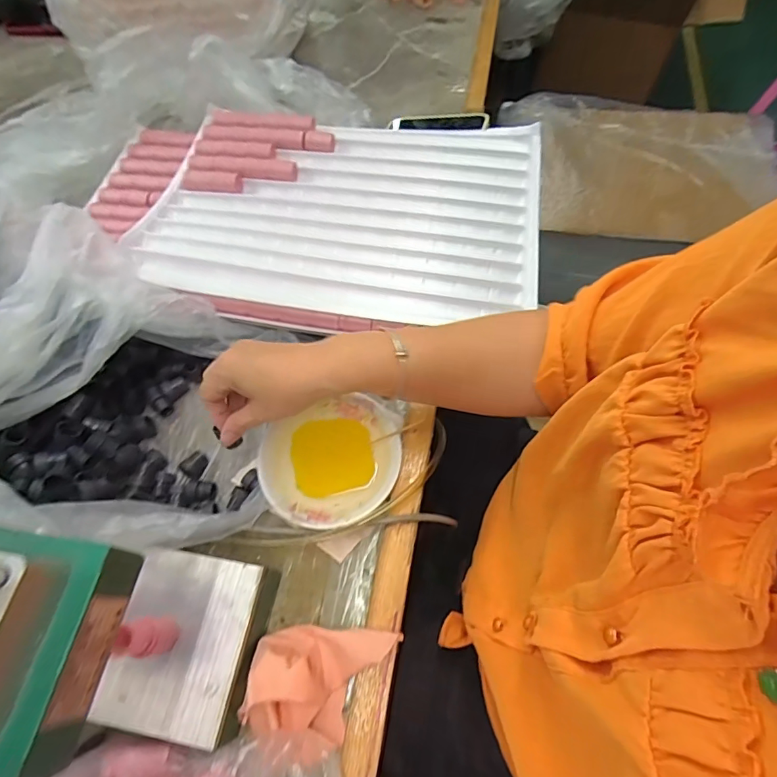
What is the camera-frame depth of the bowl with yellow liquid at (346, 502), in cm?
43.9
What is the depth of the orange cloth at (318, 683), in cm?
34.7
